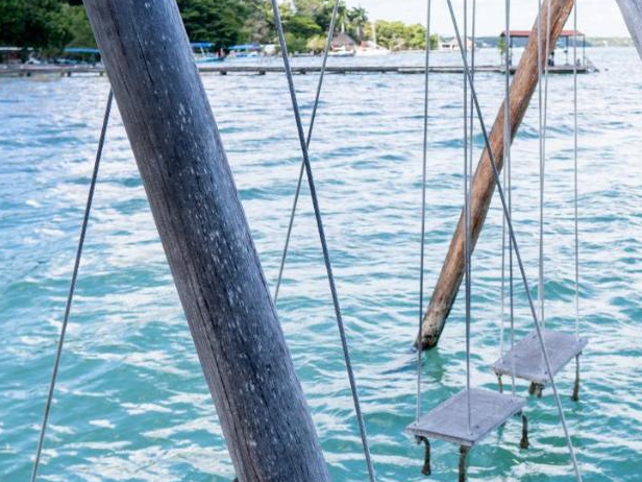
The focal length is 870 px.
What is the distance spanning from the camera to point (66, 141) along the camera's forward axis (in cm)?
2583

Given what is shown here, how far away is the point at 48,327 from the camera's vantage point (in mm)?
9146

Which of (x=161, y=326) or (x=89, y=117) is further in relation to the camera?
(x=89, y=117)

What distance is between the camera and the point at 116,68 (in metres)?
1.82

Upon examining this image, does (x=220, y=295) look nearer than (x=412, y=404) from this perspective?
Yes

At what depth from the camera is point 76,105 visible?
38.5 m

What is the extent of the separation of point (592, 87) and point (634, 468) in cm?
5508

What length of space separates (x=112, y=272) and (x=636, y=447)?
6920 mm

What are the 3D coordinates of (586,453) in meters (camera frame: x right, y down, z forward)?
(1.78, 1.42, 5.78)

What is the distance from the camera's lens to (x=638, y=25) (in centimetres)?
542

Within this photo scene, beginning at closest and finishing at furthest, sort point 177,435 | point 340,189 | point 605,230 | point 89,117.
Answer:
point 177,435 → point 605,230 → point 340,189 → point 89,117

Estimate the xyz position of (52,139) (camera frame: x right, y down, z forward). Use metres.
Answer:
(-7.79, -3.01, 26.21)

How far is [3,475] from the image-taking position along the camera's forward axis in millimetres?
6075

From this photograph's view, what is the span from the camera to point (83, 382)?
750 centimetres

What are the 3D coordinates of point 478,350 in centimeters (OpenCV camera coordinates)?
(139, 95, 763)

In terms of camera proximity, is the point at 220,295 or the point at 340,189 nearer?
the point at 220,295

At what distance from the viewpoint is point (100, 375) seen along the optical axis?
7625mm

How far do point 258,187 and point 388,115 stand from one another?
692 inches

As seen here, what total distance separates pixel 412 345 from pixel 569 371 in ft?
4.70

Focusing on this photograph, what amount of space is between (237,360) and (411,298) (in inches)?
297

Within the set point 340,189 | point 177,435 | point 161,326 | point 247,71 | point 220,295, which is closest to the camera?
point 220,295

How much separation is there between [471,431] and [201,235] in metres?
2.52

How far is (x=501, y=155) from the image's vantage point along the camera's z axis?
5.87 m
